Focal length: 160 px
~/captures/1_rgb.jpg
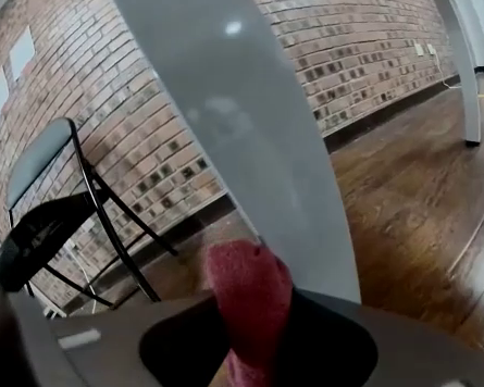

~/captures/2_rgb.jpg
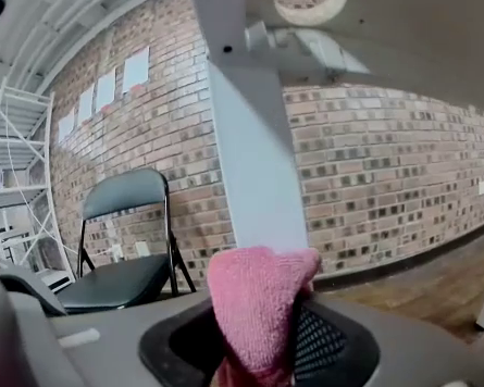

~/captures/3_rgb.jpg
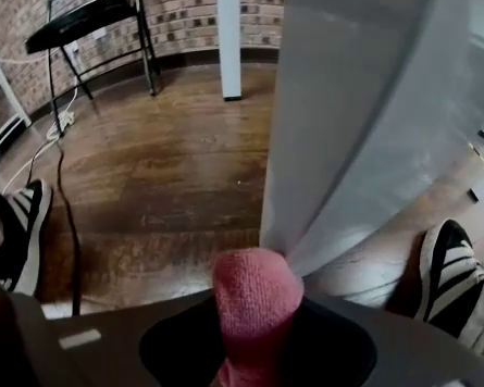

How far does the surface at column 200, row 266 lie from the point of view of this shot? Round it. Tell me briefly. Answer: Roughly 7 in.
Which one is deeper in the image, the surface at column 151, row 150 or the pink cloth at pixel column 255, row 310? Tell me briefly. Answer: I think the surface at column 151, row 150.
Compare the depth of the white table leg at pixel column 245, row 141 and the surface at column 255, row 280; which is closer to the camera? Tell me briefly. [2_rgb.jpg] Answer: The nearer one is the surface at column 255, row 280.
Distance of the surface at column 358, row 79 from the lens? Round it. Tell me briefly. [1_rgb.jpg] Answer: About 25 in from the camera.
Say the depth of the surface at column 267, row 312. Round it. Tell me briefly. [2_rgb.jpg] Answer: The surface at column 267, row 312 sits about 3 in away.
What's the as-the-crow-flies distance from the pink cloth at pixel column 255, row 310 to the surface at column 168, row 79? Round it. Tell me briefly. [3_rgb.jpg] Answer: 40 in or so.
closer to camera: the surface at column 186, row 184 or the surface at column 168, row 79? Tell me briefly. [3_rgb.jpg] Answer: It looks like the surface at column 186, row 184 is nearer.
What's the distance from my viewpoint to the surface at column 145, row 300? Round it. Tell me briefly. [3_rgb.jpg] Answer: It's 6 in away.
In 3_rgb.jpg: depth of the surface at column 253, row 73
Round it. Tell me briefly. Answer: Somewhere near 28 in.
